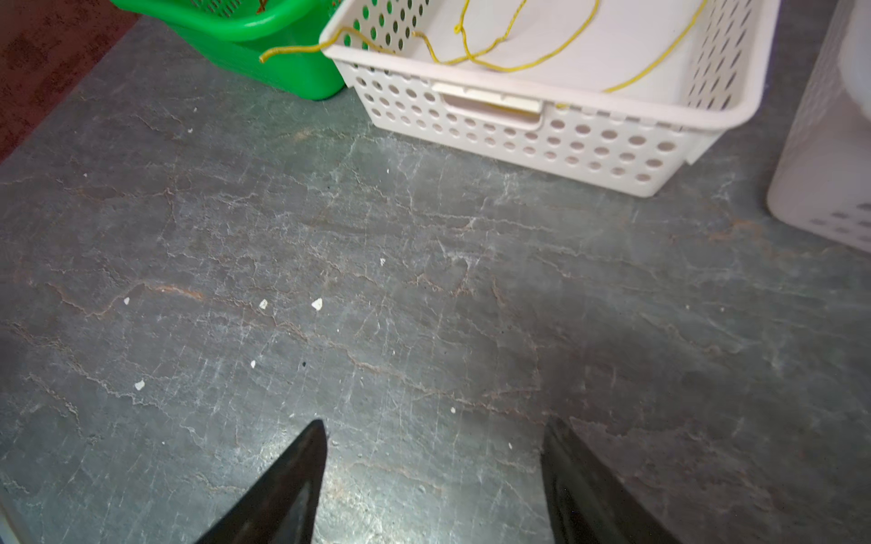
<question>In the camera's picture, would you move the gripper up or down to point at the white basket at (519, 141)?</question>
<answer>up</answer>
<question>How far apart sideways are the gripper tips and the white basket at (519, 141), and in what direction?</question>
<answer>right by 0.061 metres</answer>
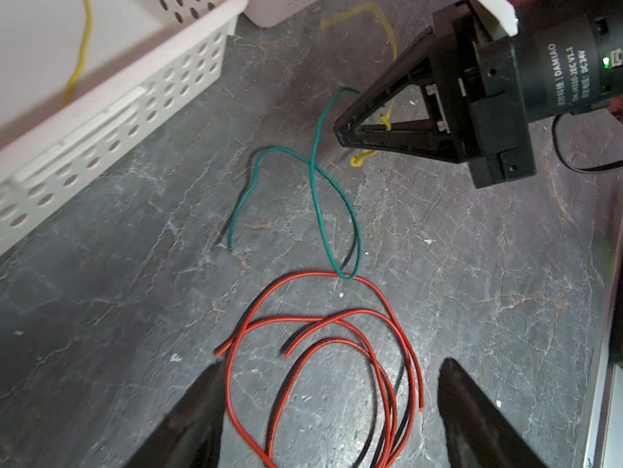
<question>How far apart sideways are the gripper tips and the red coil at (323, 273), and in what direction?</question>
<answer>left by 0.006 metres</answer>
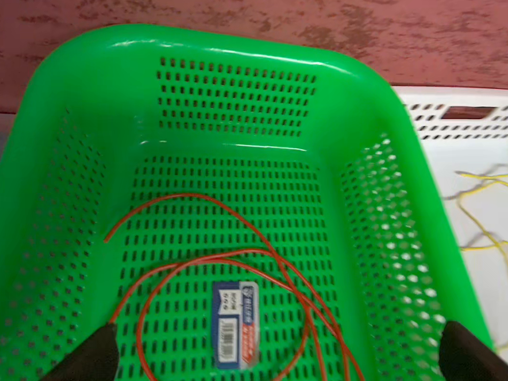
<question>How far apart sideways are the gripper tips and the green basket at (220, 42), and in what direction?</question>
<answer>left by 0.045 metres</answer>
